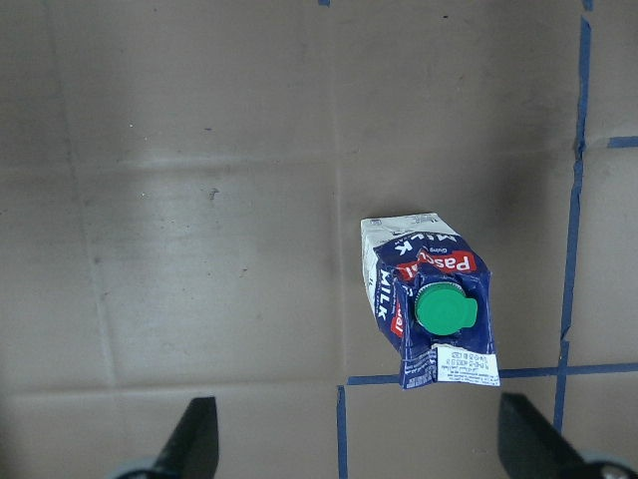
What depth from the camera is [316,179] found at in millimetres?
437

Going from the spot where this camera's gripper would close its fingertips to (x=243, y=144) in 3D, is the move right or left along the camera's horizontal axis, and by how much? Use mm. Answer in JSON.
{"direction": "left", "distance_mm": 83}

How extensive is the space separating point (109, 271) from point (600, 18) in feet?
1.68

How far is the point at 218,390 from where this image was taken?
48.6 cm

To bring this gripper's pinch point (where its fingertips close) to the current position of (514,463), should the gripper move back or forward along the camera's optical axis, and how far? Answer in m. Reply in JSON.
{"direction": "back", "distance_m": 0.027}

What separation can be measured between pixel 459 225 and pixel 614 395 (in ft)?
0.84

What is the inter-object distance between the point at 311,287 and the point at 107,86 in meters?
0.27

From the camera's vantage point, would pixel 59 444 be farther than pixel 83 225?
Yes

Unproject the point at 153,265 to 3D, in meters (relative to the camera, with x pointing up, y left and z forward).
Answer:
(-0.024, 0.165, 0.456)

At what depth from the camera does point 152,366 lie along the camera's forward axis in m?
0.48

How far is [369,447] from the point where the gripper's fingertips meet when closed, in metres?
0.38

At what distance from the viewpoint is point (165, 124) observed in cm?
42.5

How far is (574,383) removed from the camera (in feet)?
1.59

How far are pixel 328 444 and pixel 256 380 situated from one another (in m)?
0.11

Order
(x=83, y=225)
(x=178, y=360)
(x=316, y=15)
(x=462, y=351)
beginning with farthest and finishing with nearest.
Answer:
(x=178, y=360) > (x=83, y=225) > (x=316, y=15) > (x=462, y=351)

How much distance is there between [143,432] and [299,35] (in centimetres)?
43.4

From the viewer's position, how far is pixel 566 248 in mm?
451

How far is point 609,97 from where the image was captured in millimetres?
419

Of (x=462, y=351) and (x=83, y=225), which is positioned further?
(x=83, y=225)

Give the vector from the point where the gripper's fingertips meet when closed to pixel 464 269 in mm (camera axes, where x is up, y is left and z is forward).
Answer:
(40, -76, 125)

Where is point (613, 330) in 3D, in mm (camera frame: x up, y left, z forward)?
(-92, -300, 471)

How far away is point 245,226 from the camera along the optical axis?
1.465 feet

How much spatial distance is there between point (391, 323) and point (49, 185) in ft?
1.14

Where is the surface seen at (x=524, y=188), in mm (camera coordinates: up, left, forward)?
(50, -194, 438)

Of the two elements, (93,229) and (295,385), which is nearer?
(93,229)

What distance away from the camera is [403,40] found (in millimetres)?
409

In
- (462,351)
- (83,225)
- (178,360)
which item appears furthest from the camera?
(178,360)
